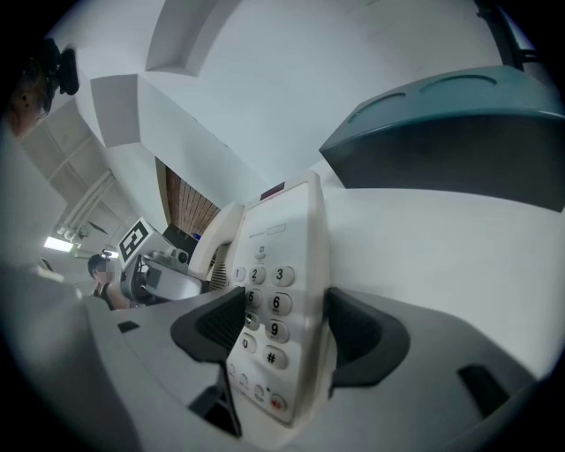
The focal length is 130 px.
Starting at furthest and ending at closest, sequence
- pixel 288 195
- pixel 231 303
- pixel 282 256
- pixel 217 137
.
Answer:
pixel 217 137, pixel 288 195, pixel 282 256, pixel 231 303

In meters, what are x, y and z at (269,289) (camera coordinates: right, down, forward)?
(-0.011, 0.055, 0.106)

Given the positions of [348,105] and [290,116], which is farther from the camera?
[290,116]

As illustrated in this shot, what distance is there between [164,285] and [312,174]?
0.175m

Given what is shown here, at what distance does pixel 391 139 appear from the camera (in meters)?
0.081

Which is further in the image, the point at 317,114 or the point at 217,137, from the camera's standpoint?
the point at 217,137

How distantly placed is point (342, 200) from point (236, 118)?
1.117 feet

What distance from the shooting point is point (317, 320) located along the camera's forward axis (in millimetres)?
84

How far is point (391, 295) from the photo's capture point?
0.082 metres

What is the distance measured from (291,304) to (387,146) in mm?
154

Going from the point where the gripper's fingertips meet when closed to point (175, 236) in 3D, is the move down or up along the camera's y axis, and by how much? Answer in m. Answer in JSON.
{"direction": "down", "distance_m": 0.101}

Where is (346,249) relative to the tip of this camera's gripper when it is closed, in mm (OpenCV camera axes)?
(77, -25, 30)

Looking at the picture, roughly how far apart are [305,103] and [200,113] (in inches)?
12.22

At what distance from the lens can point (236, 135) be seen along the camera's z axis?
334 millimetres

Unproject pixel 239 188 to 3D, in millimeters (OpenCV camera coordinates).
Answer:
(-171, -142, 515)

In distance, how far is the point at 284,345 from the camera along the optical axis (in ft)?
0.270

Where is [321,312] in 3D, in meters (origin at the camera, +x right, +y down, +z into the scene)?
(0.030, 0.067, 0.088)

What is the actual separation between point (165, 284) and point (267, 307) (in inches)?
3.66

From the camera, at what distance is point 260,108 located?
0.258 meters

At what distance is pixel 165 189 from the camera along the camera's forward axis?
1.062 metres

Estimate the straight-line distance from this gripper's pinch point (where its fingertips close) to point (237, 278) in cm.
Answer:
4.6

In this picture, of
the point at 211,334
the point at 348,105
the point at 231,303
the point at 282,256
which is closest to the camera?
the point at 211,334

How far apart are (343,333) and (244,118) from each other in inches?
17.14

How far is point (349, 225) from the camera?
0.491 feet

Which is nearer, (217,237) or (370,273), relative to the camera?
(370,273)

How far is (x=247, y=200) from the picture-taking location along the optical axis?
563 millimetres

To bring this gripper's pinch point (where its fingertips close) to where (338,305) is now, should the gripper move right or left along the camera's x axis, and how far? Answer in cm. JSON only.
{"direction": "right", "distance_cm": 4.8}
